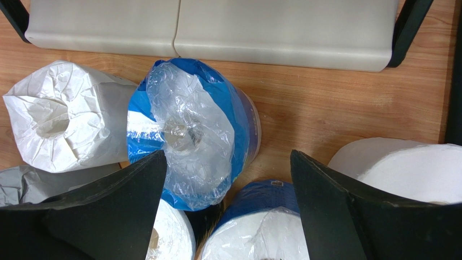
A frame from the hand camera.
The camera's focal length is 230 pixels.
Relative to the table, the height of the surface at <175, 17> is 26 millimeters.
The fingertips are 135 millimeters off the table.
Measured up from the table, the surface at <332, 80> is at 0 millimeters.
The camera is 280 millimeters above the table.
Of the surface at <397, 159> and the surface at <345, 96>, the surface at <397, 159> is higher.
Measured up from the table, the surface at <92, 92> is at 114 millimeters.
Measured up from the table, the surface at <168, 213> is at 105 millimeters.
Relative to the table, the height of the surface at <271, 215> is 106 millimeters.
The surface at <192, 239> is 100 millimeters above the table.
